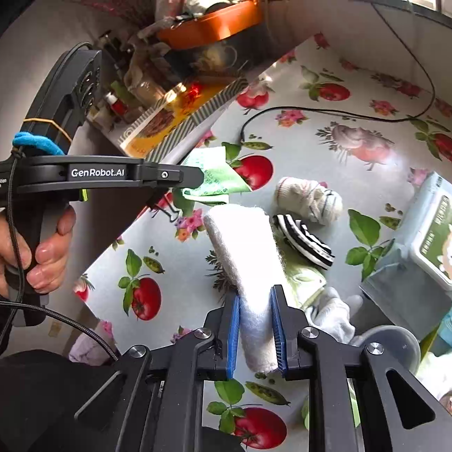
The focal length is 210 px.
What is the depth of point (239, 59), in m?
0.426
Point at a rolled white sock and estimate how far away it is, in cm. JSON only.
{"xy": [309, 198], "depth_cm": 22.5}
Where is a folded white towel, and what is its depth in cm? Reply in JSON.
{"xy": [247, 250], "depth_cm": 11.8}
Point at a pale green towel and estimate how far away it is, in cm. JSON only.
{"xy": [306, 278], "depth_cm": 20.4}
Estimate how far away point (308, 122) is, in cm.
32.1
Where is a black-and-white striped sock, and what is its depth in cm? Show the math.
Location: (302, 240)
Opposite edges: (276, 214), (330, 266)
Apparent size = √((330 − 276)² + (266 − 214)²) = 75 px
Real size ≈ 7.8 cm
Distance = focal length × real size / apparent size = 210 × 7.8 / 75 = 21.8 cm
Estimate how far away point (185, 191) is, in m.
0.173
